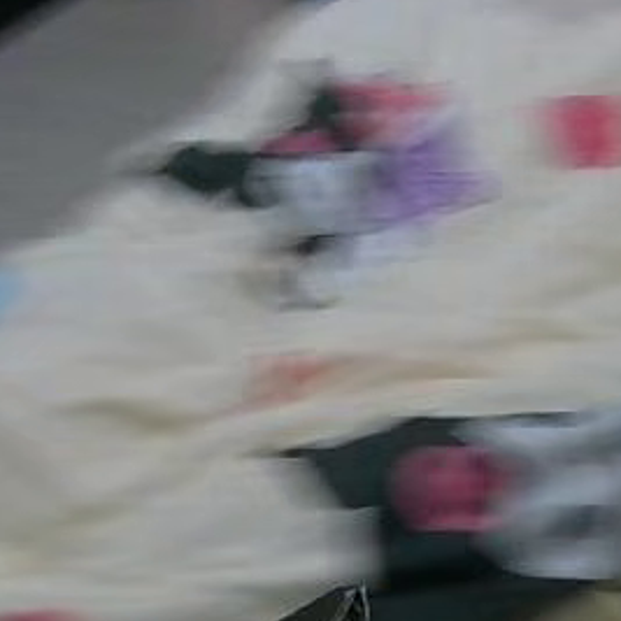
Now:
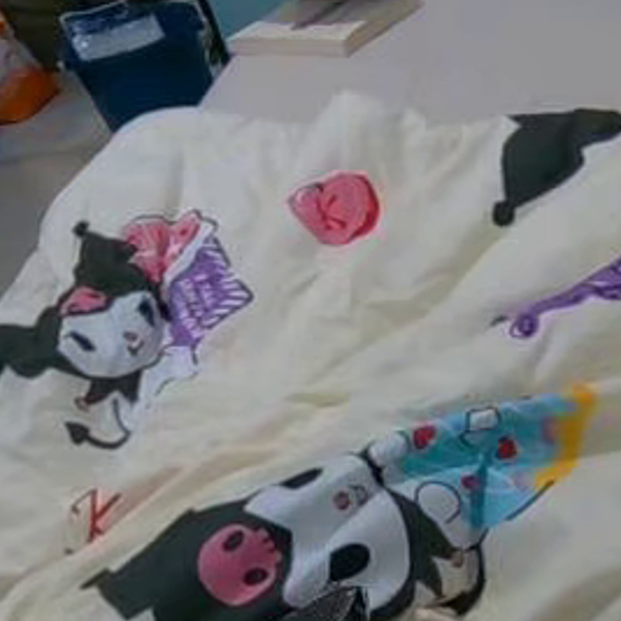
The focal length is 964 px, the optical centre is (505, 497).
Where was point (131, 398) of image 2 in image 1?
[345, 263]
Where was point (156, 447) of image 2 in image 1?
[364, 325]
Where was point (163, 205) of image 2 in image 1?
[413, 67]
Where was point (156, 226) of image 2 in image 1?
[403, 88]
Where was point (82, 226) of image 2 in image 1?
[326, 62]
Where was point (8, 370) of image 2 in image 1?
[229, 192]
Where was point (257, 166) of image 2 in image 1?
[519, 58]
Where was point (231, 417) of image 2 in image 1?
[448, 318]
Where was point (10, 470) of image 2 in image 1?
[208, 301]
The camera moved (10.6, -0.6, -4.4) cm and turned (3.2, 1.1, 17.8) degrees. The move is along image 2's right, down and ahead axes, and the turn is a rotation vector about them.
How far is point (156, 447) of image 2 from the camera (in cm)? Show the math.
Match in image 1: (364, 325)
Lens distortion: small
Without the rotation = (364, 325) rotated by (-3.2, -1.1, -17.8) degrees = (309, 433)
Parallax in x = 309 - 156 = 153 px
Pixels from centre = 309 - 505 = -196 px
Depth = (focal length * move right - pixels from centre * move ahead) / parallax = (964 * 10.6 - (-196) * (-4.4)) / 153 = (10218.4 - 862.4) / 153 = 9356 / 153 = 61.2 cm
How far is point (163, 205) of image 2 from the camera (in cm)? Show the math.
Match in image 1: (413, 67)
Lens distortion: small
Without the rotation = (413, 67) rotated by (-3.2, -1.1, -17.8) degrees = (280, 178)
Parallax in x = 280 - 163 = 117 px
Pixels from centre = 280 - 505 = -225 px
Depth = (focal length * move right - pixels from centre * move ahead) / parallax = (964 * 10.6 - (-225) * (-4.4)) / 117 = (10218.4 - 990) / 117 = 9228.4 / 117 = 78.9 cm
